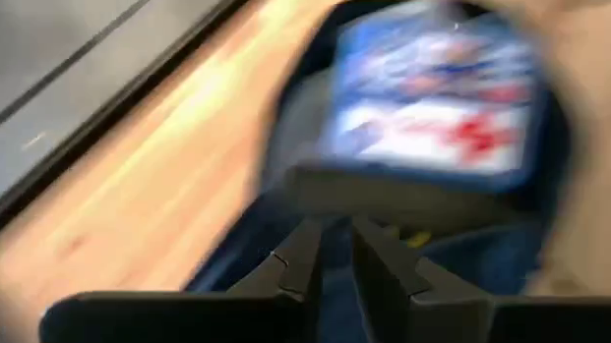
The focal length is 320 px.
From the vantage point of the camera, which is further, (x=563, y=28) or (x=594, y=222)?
(x=563, y=28)

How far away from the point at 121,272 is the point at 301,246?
0.323m

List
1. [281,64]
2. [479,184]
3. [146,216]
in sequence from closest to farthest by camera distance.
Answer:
[479,184] < [146,216] < [281,64]

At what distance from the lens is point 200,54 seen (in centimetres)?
46.8

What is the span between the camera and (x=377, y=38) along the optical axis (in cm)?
30.1

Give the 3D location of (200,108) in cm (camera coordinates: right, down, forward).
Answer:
(-13.9, -8.3, 42.1)

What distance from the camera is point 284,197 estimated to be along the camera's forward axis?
0.284 metres

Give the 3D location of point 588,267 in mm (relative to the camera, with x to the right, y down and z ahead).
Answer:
(257, 87, 283)

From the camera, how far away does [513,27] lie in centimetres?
29.3

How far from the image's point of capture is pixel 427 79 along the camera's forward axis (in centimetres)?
28.1

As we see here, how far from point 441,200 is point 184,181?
276 millimetres

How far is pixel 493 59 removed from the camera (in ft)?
0.924

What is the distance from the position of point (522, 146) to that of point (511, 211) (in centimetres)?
5.4

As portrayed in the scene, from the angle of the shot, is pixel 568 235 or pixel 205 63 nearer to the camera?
pixel 568 235

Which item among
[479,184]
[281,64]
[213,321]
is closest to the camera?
[213,321]

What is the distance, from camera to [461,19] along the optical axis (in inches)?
11.80

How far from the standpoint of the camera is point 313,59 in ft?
1.005

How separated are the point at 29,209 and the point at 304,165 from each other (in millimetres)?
344

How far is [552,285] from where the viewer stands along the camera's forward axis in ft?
0.916

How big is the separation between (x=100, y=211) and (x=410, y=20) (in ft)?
1.282

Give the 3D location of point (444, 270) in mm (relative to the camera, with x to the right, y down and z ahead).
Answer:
(30, 22, 68)

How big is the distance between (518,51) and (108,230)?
44.8 cm
